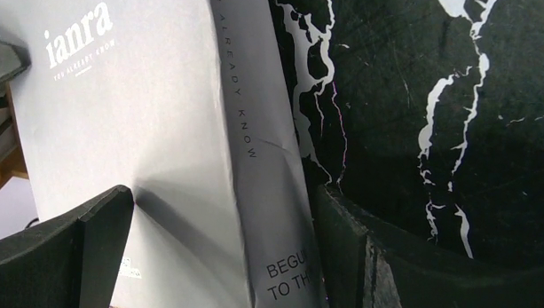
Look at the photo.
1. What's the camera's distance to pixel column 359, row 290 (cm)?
approximately 9.6 cm
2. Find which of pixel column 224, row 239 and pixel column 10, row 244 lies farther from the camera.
pixel column 224, row 239
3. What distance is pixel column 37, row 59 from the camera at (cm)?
approximately 18.1 cm
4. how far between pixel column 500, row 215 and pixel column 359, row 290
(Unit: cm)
approximately 5.0 cm
